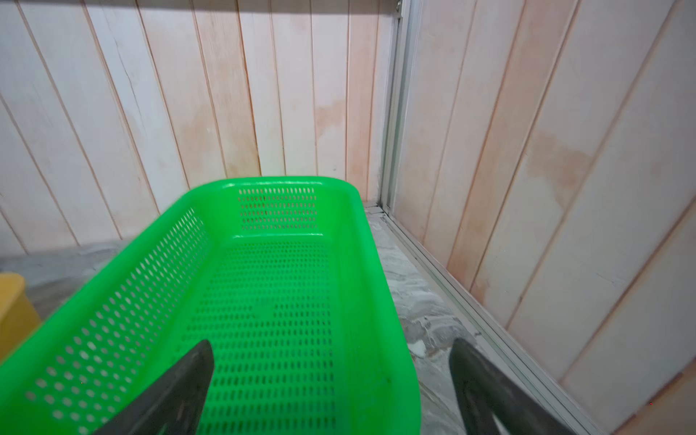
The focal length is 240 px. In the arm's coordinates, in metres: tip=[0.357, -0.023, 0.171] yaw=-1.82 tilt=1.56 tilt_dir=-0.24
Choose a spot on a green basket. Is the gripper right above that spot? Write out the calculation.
Green basket: pixel (371, 264)
Where the gripper would land: below the image
Gap right in the image ~ 0.031 m
Gap up in the image ~ 0.122 m
Image right, in the arm's axes = (cos(yaw), sin(yaw)) = (cos(-1.82), sin(-1.82)) = (-0.247, -0.969)
Image up, in the arm's axes = (-sin(yaw), cos(yaw)) = (0.969, -0.247)
Move = gap right * image right + gap up * image up = 0.031 * (-0.247, -0.969) + 0.122 * (0.969, -0.247) = (0.111, -0.060) m
Target = tip + move = (0.357, -0.023) + (0.111, -0.060) = (0.468, -0.083) m
Distance to move = sqrt(0.111**2 + (-0.060)**2) = 0.126 m
Lined up (within 0.02 m)? 0.126 >= 0.02, so no
